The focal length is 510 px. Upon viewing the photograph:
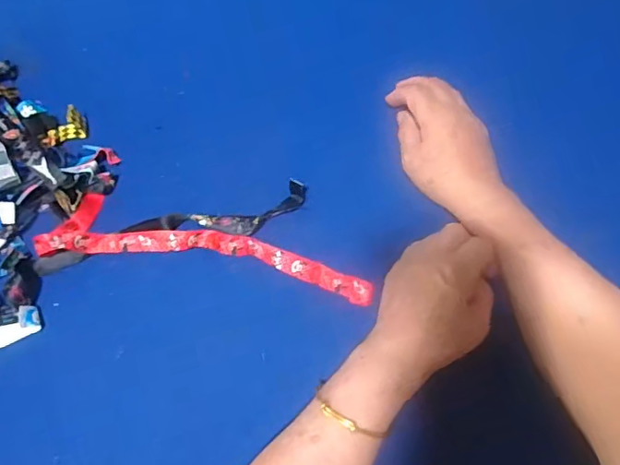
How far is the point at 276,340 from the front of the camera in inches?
17.82

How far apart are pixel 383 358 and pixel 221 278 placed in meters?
0.166

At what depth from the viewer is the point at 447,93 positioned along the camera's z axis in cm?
50.1

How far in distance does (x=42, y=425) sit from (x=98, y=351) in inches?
2.82

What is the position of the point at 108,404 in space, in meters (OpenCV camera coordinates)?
(-0.170, 0.145, 0.433)

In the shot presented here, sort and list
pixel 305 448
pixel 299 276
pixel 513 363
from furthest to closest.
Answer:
1. pixel 299 276
2. pixel 513 363
3. pixel 305 448

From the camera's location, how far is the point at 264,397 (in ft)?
1.442

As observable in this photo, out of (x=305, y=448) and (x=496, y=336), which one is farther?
(x=496, y=336)

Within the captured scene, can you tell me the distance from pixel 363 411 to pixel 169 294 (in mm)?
204

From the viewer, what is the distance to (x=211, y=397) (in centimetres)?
43.6

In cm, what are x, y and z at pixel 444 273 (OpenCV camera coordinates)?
(10.3, 3.2, 39.5)

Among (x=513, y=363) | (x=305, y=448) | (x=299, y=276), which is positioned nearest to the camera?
(x=305, y=448)

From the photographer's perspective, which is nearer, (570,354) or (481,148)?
(570,354)

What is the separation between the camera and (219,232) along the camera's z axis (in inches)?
19.28

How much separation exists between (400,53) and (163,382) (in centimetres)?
58.2

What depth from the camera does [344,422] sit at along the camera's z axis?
1.211 ft

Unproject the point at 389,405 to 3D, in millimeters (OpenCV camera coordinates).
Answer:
(58, 125, 372)

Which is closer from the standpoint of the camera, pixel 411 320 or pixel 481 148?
pixel 411 320

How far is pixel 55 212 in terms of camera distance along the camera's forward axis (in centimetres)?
50.5

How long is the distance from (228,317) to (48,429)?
0.563ft

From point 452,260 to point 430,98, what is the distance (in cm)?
17.4

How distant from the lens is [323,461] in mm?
350

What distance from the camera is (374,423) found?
14.53 inches
